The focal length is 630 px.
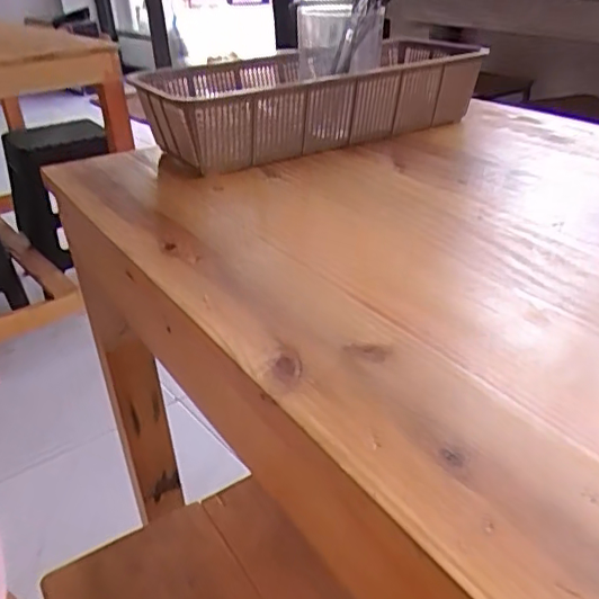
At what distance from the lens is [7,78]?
5.030 feet

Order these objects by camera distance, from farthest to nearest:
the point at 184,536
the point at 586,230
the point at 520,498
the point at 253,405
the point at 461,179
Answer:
the point at 184,536 → the point at 461,179 → the point at 586,230 → the point at 253,405 → the point at 520,498

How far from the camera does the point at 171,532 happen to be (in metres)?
0.60

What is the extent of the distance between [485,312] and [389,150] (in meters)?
0.31

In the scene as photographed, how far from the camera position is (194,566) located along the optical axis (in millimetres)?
558

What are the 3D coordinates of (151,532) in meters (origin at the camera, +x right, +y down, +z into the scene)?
(-0.142, 0.224, 0.596)

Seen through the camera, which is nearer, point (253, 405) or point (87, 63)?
point (253, 405)

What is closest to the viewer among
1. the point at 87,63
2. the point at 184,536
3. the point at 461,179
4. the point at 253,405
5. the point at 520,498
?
the point at 520,498

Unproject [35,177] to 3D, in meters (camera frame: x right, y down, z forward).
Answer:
(-0.746, -0.344, 1.796)

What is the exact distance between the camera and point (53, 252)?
5.957 ft

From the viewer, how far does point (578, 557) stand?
0.19m

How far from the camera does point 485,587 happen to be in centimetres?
18.4

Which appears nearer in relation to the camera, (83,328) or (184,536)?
(184,536)

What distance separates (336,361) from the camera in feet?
0.96

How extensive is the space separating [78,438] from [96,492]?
6.03 inches

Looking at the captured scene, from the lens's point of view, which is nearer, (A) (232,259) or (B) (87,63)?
(A) (232,259)

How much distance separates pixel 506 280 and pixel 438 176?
0.18 m

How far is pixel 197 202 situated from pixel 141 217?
0.171 ft

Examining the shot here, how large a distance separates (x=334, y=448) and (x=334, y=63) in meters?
0.53

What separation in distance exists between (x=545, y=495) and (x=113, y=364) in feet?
1.86

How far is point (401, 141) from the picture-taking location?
0.62 metres

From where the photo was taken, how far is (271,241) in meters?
0.42

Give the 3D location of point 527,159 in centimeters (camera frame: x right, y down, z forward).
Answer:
(19.5, -12.0, 53.7)
